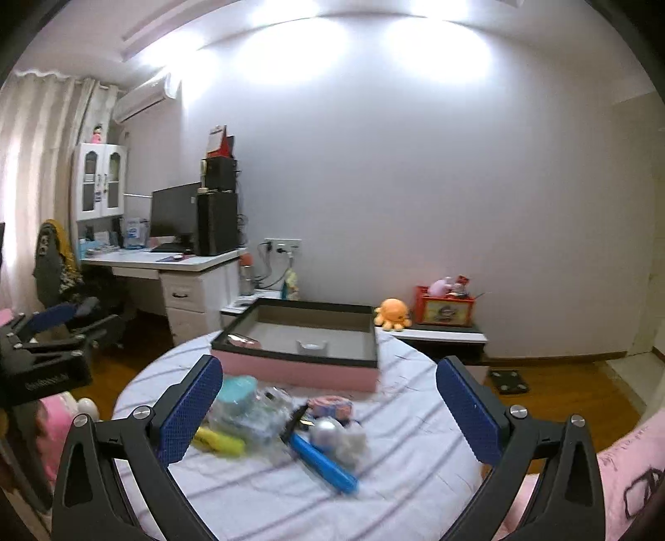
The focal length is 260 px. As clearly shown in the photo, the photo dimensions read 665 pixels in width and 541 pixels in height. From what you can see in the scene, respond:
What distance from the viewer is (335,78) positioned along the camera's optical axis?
4.085 feet

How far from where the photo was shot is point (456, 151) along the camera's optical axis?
1244 mm

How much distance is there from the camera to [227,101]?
4.584ft

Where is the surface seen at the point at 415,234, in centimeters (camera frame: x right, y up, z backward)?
(51.7, 29.7, -142.8)

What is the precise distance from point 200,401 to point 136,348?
84.59 inches

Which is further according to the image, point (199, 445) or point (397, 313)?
point (397, 313)

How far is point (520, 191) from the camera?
1.211 meters

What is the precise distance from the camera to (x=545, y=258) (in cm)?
127.2

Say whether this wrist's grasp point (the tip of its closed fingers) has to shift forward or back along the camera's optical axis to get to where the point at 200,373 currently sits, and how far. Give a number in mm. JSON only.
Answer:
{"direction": "back", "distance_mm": 41}

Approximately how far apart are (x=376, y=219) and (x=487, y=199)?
724 millimetres

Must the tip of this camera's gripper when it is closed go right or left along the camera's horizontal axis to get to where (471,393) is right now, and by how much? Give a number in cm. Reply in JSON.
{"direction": "right", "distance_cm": 5.0}

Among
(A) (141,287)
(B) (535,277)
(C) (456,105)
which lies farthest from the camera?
(A) (141,287)

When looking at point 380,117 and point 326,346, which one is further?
point 380,117

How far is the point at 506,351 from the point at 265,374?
1.805 m

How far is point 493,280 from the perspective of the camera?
54.91 inches

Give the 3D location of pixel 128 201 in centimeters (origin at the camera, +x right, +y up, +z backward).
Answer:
(-187.6, 79.2, -179.2)

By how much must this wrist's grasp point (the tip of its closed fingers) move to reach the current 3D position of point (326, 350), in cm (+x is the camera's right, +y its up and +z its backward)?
(-0.3, -7.0, -28.3)

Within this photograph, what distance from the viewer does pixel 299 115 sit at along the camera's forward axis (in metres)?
1.358

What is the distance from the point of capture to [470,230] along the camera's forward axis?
4.438ft

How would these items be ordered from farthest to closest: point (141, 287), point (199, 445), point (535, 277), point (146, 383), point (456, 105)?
point (141, 287), point (535, 277), point (456, 105), point (146, 383), point (199, 445)

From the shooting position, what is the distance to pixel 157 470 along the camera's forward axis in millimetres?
39

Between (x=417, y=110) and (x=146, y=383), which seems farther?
(x=417, y=110)

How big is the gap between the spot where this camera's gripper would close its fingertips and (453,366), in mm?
63

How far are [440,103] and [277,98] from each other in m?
1.052

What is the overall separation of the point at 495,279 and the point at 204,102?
2.428 metres

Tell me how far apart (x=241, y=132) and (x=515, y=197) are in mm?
1853

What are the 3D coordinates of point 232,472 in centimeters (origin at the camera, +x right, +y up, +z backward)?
(-10.5, -20.7, -21.5)
